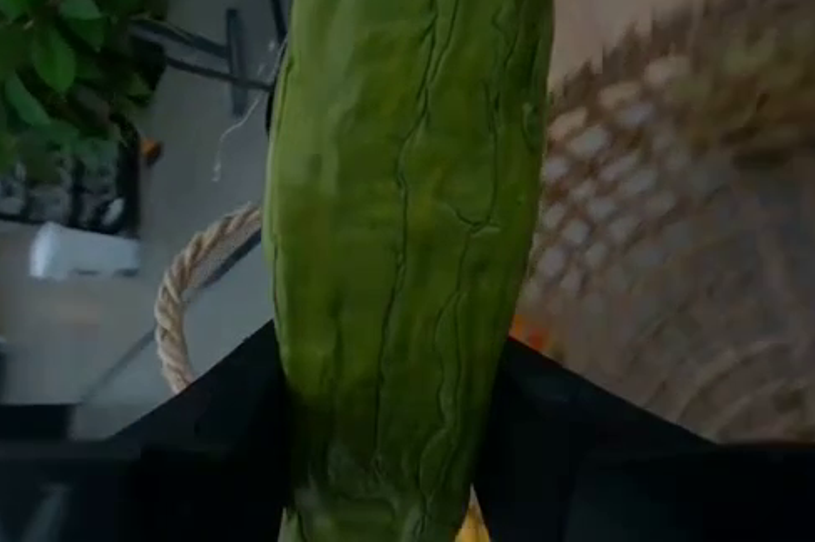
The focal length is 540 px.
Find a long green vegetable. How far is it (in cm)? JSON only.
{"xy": [404, 224], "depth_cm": 7.0}
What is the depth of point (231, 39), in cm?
326.6
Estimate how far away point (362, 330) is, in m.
0.074
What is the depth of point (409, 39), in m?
0.064
